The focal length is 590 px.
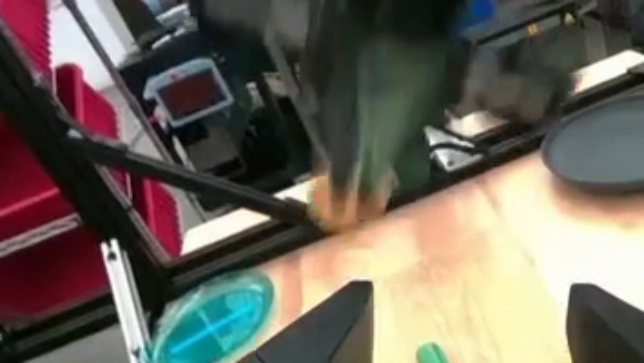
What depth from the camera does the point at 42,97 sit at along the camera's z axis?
2.184ft

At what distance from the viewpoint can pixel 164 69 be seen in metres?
2.670

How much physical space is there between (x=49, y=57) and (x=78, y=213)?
3.811 ft

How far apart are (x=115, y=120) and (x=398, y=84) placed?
1.843 m

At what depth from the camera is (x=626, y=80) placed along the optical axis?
2.397 ft

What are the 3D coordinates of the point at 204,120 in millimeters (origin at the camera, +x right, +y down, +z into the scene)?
(-533, -281, 2873)

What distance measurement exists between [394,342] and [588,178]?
0.268 m

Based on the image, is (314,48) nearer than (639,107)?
Yes

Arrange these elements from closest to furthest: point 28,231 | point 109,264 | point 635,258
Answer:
point 635,258, point 109,264, point 28,231

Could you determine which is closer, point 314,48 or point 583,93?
point 314,48

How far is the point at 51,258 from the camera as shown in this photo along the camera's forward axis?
1.788 meters

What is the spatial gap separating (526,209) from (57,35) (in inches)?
62.59

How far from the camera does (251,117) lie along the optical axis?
3.082 meters

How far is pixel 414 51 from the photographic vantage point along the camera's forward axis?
0.258m

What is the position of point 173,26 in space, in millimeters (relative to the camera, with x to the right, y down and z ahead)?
(-631, -674, 2714)

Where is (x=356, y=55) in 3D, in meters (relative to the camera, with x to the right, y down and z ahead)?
(0.016, -0.056, 0.264)

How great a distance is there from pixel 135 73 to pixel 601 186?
2415mm

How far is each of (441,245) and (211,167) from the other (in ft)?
8.177

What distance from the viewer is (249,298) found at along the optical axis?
689 millimetres

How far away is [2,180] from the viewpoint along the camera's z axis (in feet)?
5.760

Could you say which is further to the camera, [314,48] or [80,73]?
[80,73]

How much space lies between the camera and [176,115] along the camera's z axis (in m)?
2.752

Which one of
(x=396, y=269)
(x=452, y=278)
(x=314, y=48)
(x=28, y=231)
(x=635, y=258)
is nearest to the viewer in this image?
(x=314, y=48)
